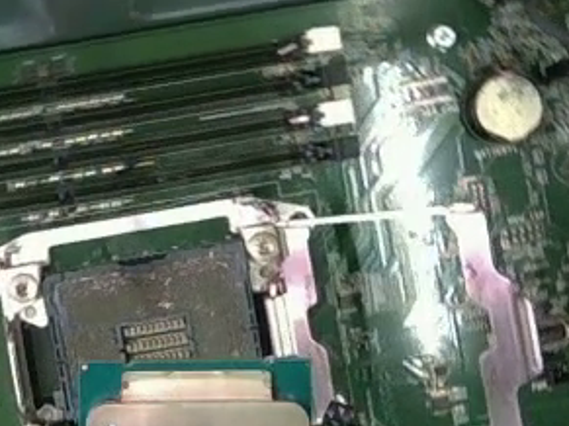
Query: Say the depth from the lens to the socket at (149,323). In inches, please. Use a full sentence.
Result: From where the picture was taken, the socket at (149,323) is about 8.9 in away.
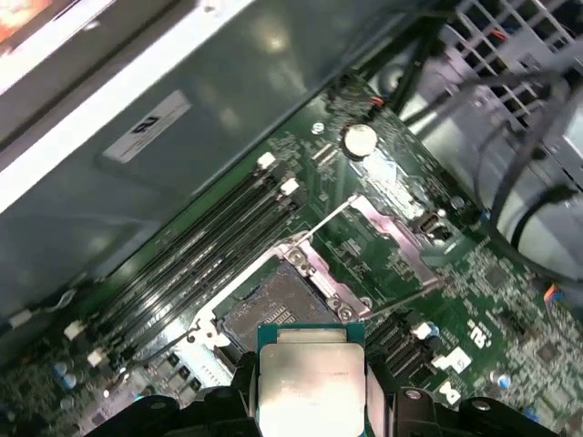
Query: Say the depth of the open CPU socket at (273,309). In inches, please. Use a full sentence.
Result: From where the picture was taken, the open CPU socket at (273,309) is about 8.7 in away.
